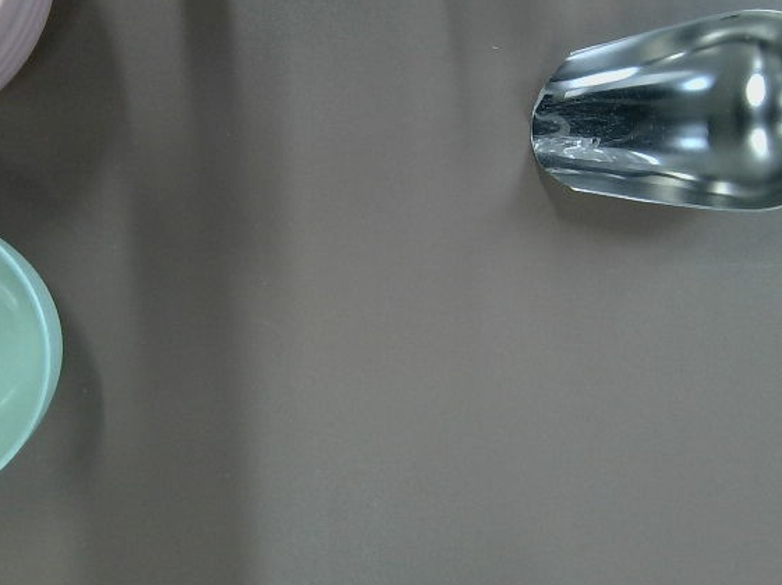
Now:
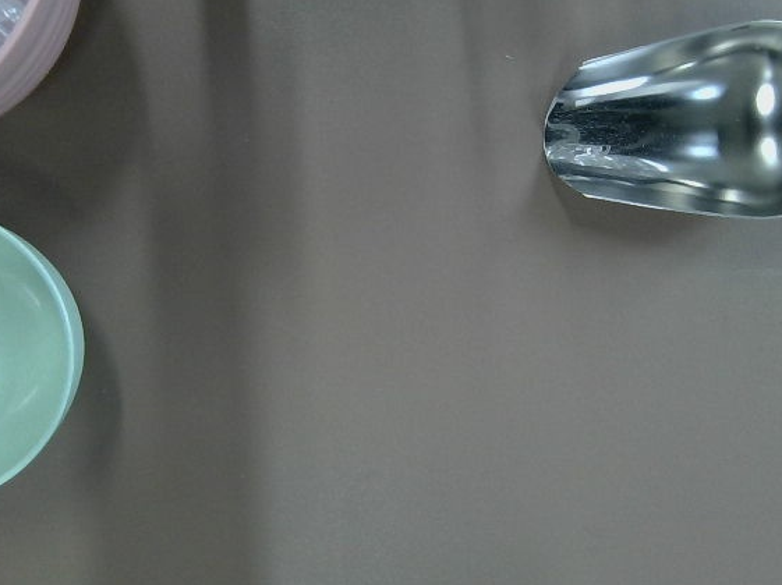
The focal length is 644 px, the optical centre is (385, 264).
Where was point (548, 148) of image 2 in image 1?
[536, 141]
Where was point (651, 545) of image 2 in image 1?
[642, 542]
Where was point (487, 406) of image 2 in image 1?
[475, 403]
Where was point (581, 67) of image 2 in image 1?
[570, 57]
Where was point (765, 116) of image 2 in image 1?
[756, 107]
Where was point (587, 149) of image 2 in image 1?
[577, 142]
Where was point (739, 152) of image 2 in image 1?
[729, 144]
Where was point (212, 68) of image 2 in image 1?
[192, 61]
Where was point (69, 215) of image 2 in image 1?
[47, 211]
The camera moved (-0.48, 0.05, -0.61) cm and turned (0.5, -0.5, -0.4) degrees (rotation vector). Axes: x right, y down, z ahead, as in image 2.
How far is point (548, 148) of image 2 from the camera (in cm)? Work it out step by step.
In image 1: (536, 141)
Lens distortion: small
With the camera's turn undone = (536, 141) rotated by (-0.5, 0.5, 0.4) degrees = (543, 148)
Parallax in x = 543 - 548 = -5 px, too small to triangulate
Depth by eye ≈ 35.0 cm
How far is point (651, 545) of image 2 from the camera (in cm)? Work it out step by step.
In image 1: (642, 542)
Lens distortion: small
With the camera's turn undone = (642, 542) rotated by (-0.5, 0.5, 0.4) degrees = (648, 552)
Parallax in y = 552 - 545 = 7 px, too small to triangulate
Depth by eye ≈ 35.5 cm
